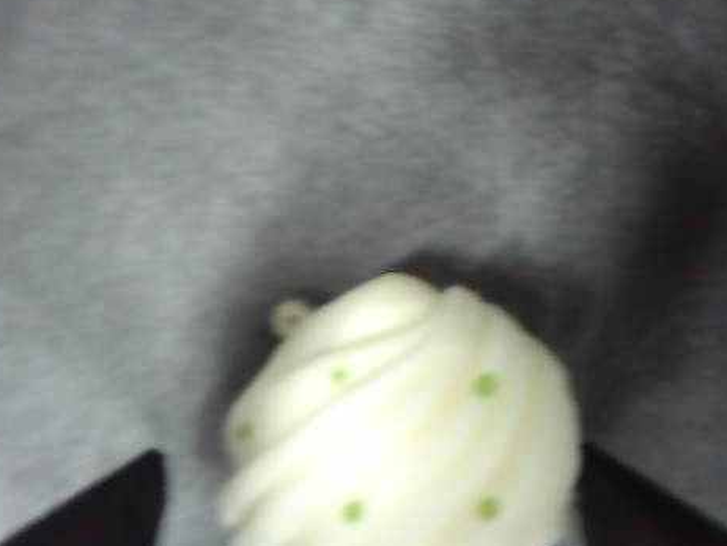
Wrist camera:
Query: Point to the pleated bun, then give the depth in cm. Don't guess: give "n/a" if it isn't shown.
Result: (403, 453), 10cm
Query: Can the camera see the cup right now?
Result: no
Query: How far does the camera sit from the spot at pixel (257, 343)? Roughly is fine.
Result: about 13cm
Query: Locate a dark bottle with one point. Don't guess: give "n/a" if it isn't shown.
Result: n/a
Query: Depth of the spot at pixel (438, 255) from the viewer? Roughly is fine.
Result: about 12cm
